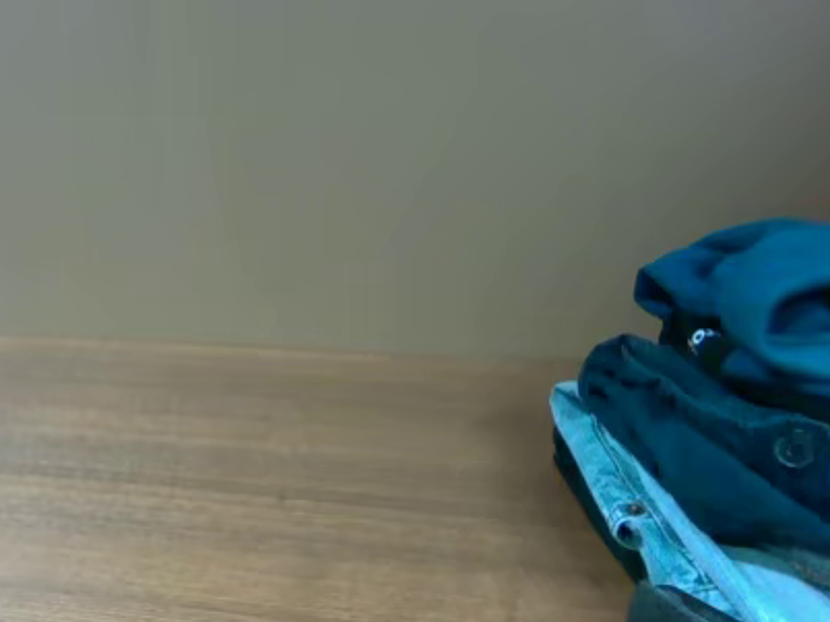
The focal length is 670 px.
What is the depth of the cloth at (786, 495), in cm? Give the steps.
Real size ~ 5.6 cm
Edges: (762, 544), (822, 424)
Apparent size = sqrt((822 - 762)**2 + (544 - 424)**2) = 134 px
Distance from the camera = focal length * real size / apparent size = 670 * 5.6 / 134 = 28.0 cm
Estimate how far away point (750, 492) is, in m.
0.284
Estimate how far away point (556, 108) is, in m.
0.526
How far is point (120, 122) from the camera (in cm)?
56.8
